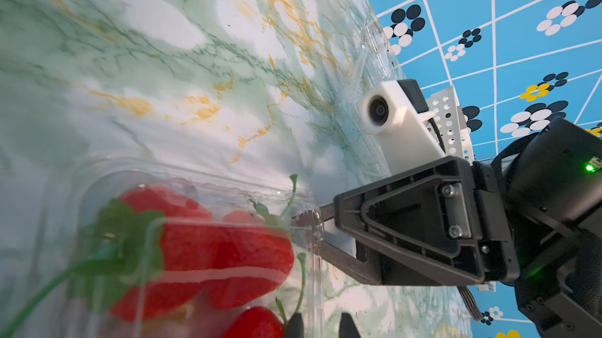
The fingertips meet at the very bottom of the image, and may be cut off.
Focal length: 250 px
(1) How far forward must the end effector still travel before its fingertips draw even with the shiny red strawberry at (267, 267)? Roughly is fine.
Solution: approximately 0.04 m
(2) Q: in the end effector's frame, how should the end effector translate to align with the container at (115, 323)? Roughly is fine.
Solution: left 0.07 m and up 0.01 m
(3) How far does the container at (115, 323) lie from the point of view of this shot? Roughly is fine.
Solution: approximately 0.09 m
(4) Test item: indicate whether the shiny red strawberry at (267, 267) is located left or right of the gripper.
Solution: left
